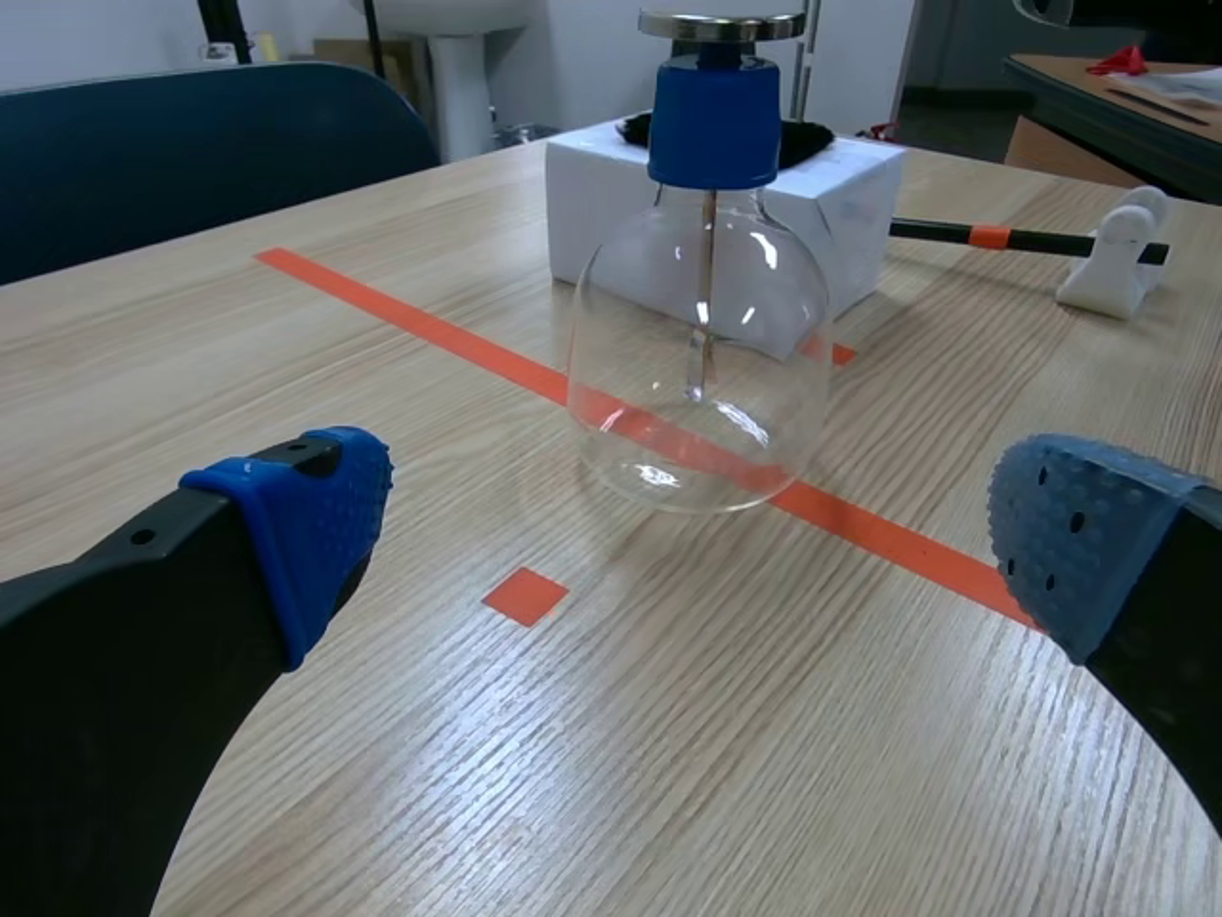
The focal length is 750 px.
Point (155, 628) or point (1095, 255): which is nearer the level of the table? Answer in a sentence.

Point (1095, 255) is lower.

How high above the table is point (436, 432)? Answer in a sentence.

Its height is 0.0 cm.

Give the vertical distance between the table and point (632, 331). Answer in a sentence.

Its height is 6.7 cm.

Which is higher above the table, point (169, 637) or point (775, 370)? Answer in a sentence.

It's point (169, 637).

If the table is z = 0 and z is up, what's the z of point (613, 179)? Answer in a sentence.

Its height is 6.6 cm.

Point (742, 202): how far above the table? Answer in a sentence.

It's 10.5 cm up.

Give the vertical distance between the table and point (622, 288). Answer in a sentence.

Its height is 7.7 cm.

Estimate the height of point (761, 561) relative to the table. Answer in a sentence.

It's 0.0 cm up.

